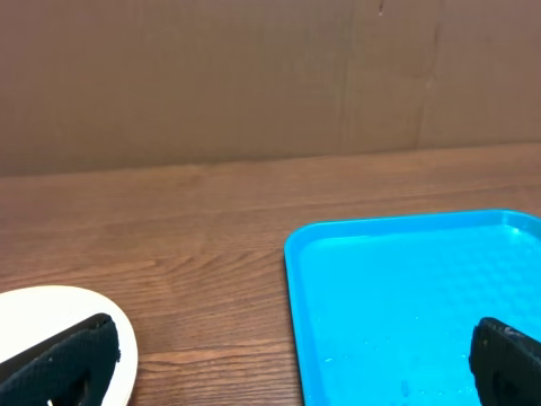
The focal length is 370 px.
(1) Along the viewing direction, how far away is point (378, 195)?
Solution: 497 mm
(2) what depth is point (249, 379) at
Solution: 267 mm
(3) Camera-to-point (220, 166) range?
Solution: 605 mm
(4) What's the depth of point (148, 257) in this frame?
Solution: 402 mm
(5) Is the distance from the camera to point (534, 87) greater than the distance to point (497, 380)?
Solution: yes
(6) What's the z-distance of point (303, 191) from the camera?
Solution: 519 mm
